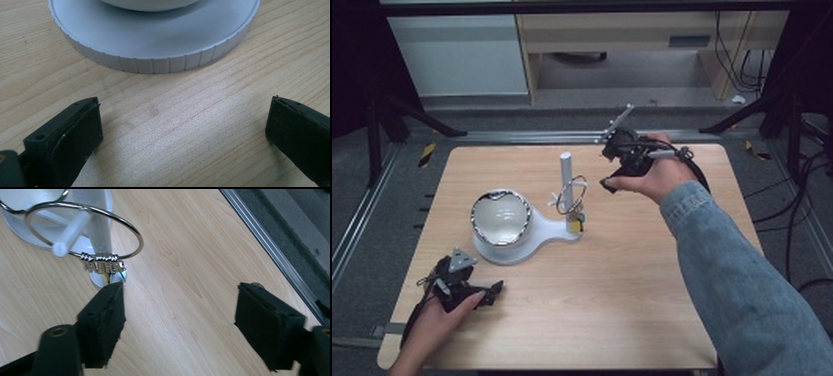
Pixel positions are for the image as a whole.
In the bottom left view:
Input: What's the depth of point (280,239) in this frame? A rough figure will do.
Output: 1.2 metres
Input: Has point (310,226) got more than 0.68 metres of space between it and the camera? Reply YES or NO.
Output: YES
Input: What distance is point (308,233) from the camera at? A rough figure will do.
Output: 1.3 metres
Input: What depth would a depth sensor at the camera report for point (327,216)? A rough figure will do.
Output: 1.4 metres
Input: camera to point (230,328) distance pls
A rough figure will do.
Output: 0.3 metres
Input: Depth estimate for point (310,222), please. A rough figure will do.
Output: 1.3 metres
